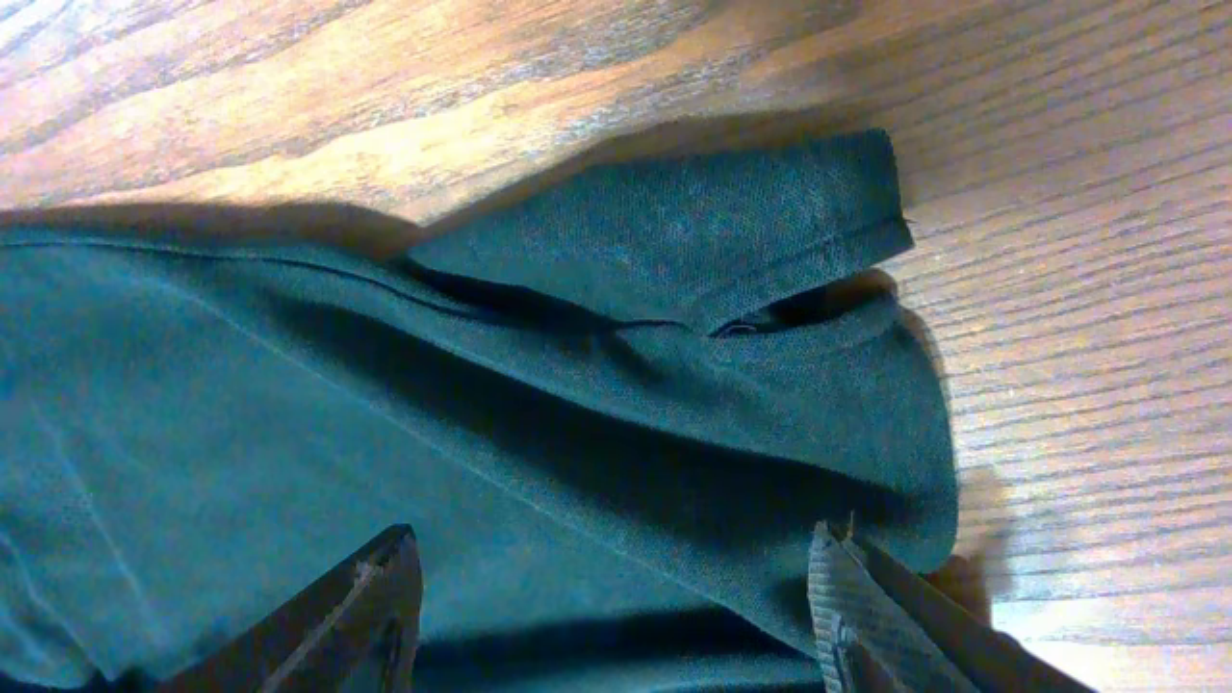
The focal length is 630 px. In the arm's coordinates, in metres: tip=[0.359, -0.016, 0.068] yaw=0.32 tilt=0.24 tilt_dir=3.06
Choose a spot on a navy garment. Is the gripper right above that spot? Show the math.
Navy garment: pixel (549, 391)
Spot straight below the gripper: (674, 390)
Gap right in the picture ≈ -0.034 m
Gap up in the picture ≈ -0.004 m
Picture right, in the arm's axes = (cos(yaw), sin(yaw)) = (cos(0.32), sin(0.32)) = (0.949, 0.315)
Picture up, in the arm's axes = (-sin(yaw), cos(yaw)) = (-0.315, 0.949)
Move = gap right × picture right + gap up × picture up = -0.034 × (0.949, 0.315) + (-0.004) × (-0.315, 0.949) = (-0.031, -0.015) m
New position = tip + move = (0.359, -0.016) + (-0.031, -0.015) = (0.328, -0.031) m
Length of the move = √((-0.031)² + (-0.015)²) = 0.034 m
Lined up (within 0.02 m)? 0.034 ≥ 0.02, so no
